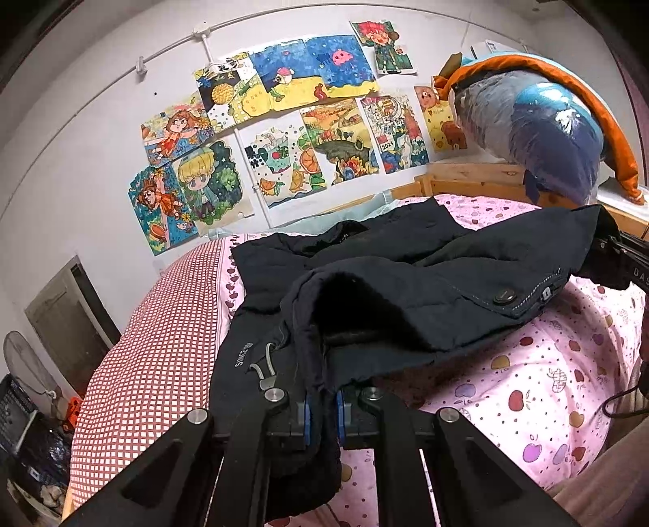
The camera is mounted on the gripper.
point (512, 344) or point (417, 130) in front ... point (512, 344)
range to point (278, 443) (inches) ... 3
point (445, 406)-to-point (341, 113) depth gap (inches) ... 28
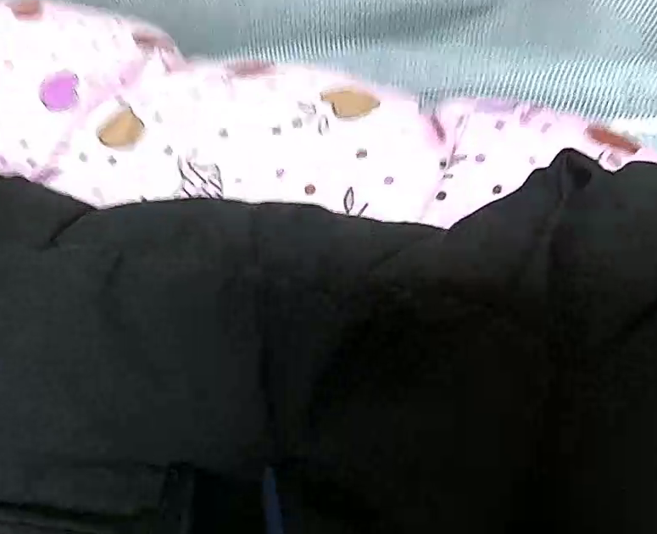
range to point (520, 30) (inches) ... 9
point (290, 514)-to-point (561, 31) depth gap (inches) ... 5
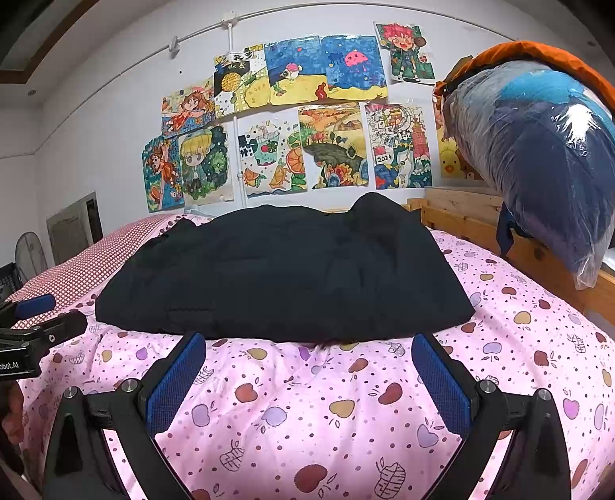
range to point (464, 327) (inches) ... 8
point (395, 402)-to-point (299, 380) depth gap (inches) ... 2
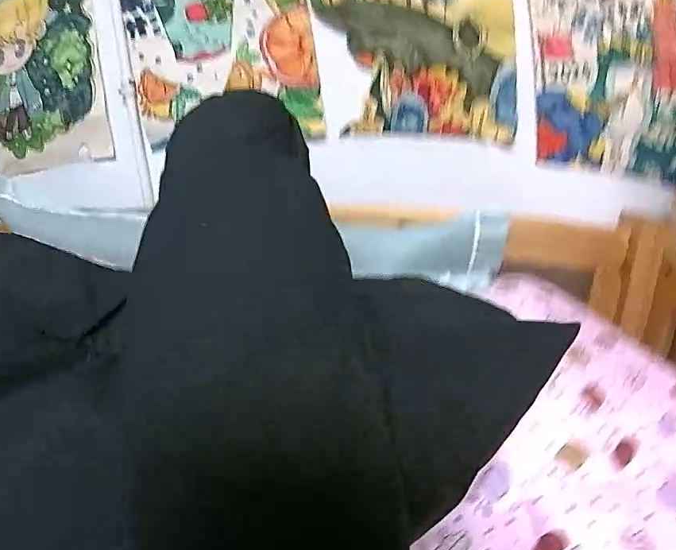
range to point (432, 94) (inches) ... 24
